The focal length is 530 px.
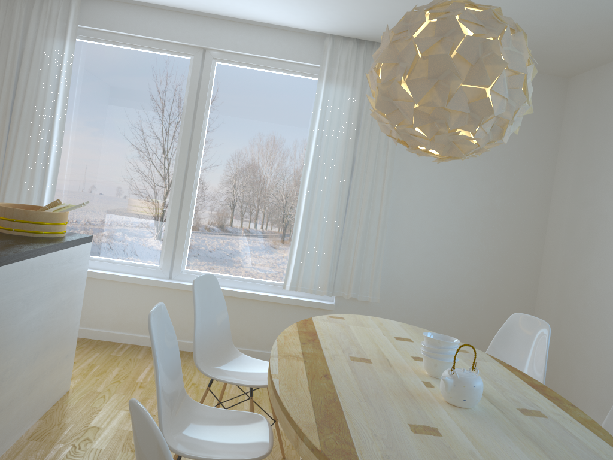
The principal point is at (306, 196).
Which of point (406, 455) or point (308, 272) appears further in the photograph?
point (308, 272)

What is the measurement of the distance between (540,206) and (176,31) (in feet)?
11.0

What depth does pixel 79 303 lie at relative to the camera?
3.18 meters

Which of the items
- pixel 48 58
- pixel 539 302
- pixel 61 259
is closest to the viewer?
pixel 61 259

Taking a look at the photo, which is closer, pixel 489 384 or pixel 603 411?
pixel 489 384

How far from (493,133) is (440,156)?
277mm

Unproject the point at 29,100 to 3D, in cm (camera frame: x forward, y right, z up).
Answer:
(412, -216, 74)

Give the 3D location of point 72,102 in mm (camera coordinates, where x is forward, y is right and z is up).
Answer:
(4314, -1903, 768)

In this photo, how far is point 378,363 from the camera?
221 centimetres

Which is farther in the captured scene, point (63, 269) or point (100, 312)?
point (100, 312)

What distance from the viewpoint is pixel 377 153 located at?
14.2 feet

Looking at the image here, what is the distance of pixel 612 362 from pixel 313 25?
316cm

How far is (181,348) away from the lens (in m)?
4.28

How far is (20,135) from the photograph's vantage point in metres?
4.10

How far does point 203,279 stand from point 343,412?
1280 millimetres

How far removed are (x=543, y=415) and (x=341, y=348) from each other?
0.85 metres

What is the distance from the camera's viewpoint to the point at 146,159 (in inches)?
171

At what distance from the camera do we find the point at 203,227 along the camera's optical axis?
14.4ft

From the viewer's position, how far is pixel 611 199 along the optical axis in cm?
370

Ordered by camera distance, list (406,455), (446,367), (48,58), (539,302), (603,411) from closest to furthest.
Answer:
(406,455) → (446,367) → (603,411) → (48,58) → (539,302)

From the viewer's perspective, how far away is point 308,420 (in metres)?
1.55

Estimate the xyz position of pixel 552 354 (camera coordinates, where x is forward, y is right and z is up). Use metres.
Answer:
(4.14, 1.92, -1.24)

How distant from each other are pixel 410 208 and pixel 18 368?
9.93 ft
